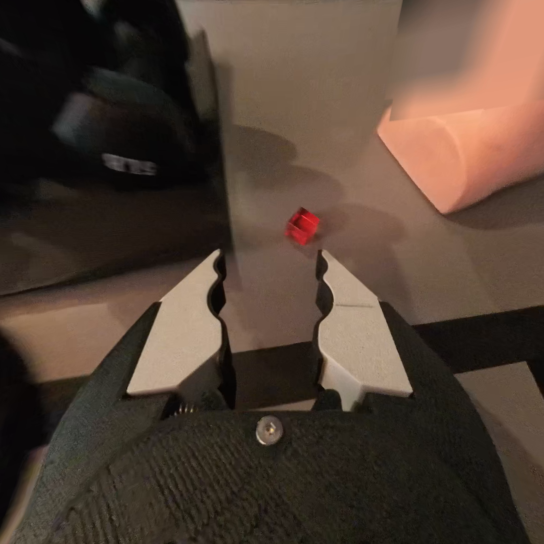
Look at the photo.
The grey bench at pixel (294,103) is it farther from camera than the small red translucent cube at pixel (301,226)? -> Yes.
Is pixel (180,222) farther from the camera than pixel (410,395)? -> Yes.
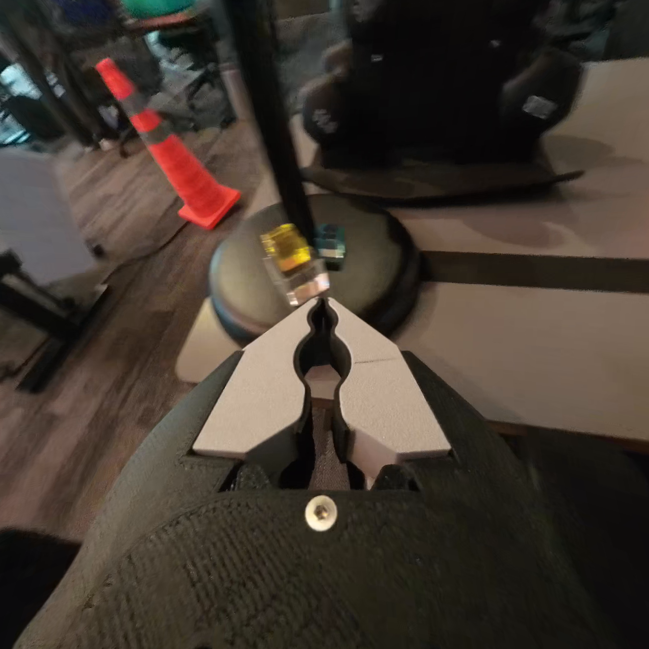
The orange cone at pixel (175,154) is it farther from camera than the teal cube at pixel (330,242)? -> Yes.
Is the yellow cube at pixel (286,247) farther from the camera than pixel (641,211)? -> No.
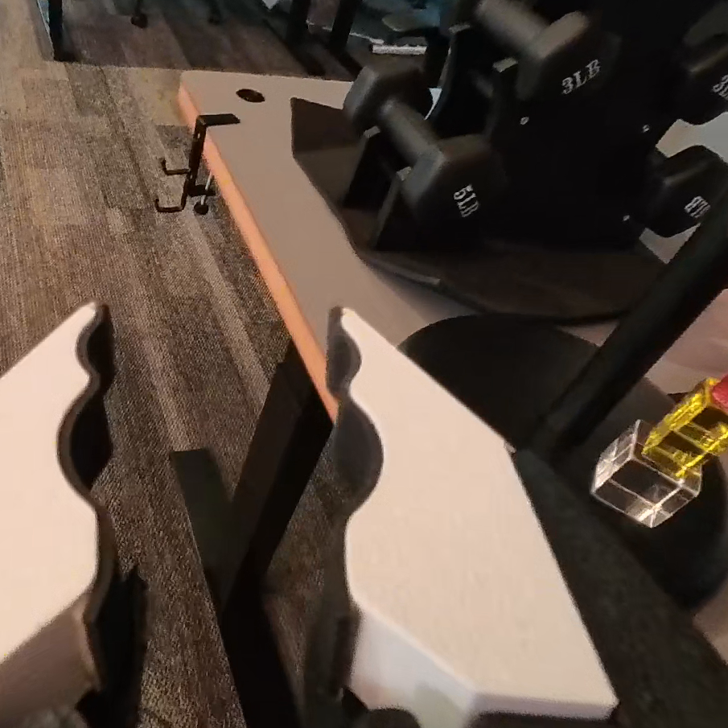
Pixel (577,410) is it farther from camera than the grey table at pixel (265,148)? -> No.
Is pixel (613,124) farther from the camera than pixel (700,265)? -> Yes.
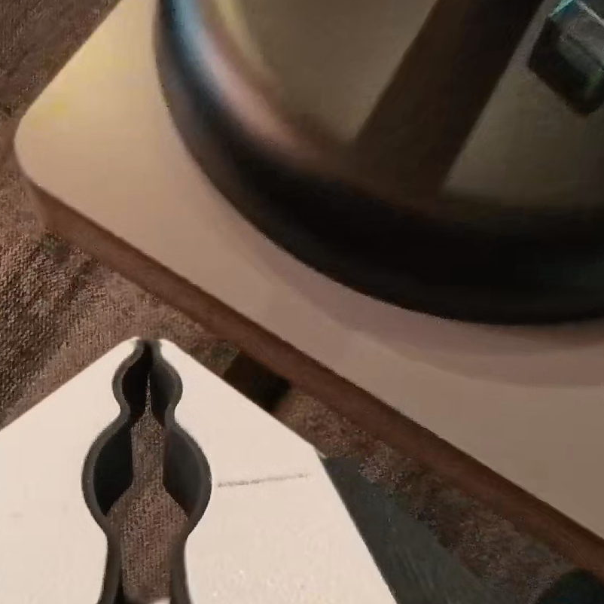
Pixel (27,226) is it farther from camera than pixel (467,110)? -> Yes.
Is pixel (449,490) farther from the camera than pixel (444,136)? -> Yes.
